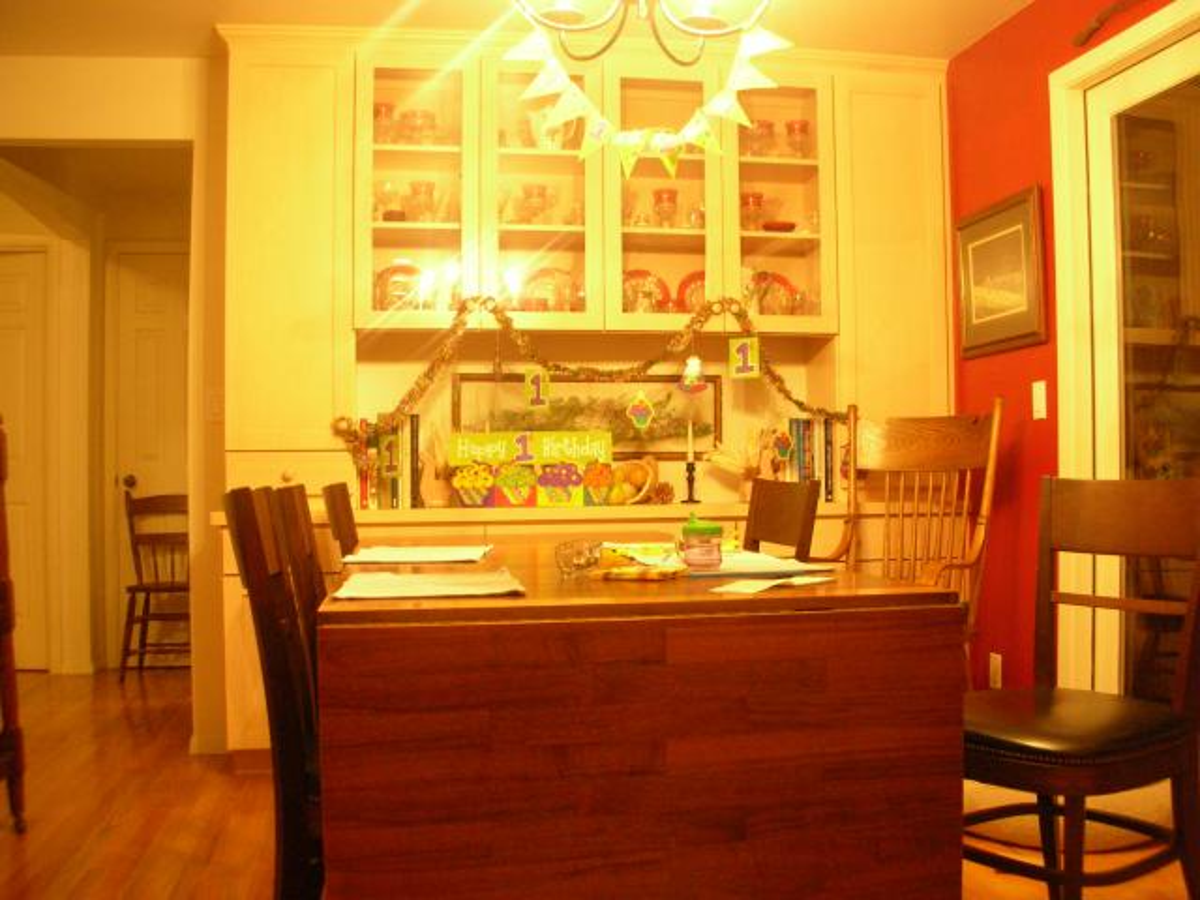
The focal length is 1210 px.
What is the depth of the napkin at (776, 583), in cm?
205.9
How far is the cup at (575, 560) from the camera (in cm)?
229.3
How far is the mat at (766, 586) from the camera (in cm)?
205.9
